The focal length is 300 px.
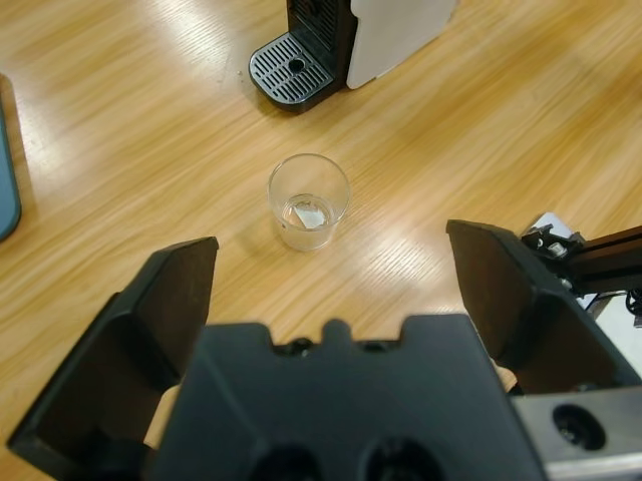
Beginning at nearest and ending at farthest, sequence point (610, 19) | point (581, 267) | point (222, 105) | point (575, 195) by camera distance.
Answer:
point (581, 267)
point (222, 105)
point (575, 195)
point (610, 19)

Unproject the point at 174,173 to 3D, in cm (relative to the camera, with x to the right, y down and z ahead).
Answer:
(-16.8, -9.4, 32.6)

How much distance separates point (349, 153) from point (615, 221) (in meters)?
0.36

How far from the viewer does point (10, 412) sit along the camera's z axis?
0.26m

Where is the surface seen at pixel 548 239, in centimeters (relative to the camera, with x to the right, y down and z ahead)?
(24.8, -2.2, 33.4)

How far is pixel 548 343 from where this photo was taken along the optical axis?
7.5 cm

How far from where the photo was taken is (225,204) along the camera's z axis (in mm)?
326

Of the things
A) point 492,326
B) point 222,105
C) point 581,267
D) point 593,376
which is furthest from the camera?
point 222,105

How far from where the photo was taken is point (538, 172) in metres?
0.38

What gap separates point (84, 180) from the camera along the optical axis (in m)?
0.31

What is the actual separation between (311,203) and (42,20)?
0.41 m

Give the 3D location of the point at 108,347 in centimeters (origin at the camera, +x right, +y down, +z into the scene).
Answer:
(-5.1, 2.1, 7.0)

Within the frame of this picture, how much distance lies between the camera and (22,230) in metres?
0.29

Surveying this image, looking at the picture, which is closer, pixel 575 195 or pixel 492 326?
pixel 492 326

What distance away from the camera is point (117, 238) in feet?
1.00

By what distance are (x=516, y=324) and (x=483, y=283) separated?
0.02 metres

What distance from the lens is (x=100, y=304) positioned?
29.1 cm

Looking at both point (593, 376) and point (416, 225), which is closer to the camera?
point (593, 376)

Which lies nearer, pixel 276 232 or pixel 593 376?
pixel 593 376

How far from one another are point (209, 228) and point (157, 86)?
7.25 inches

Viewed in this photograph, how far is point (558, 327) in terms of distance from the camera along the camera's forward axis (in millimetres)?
72

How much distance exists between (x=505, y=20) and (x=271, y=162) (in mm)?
416

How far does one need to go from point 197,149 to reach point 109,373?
0.32m
